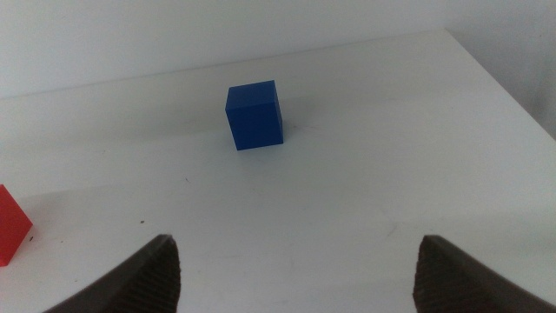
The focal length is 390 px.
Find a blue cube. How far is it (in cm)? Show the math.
Position in the image: (256, 115)
Endpoints: (248, 85), (258, 147)
Apparent size = √((258 − 248)² + (147 − 85)²) = 63 px
Real size ≈ 7.0 cm
Distance from the camera = focal length × real size ÷ apparent size = 390 × 7.0 ÷ 63 = 43.3 cm
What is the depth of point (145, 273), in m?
0.09
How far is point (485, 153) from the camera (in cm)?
35.0
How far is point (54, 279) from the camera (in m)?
0.32
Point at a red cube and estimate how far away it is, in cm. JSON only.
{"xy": [10, 227], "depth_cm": 34.9}
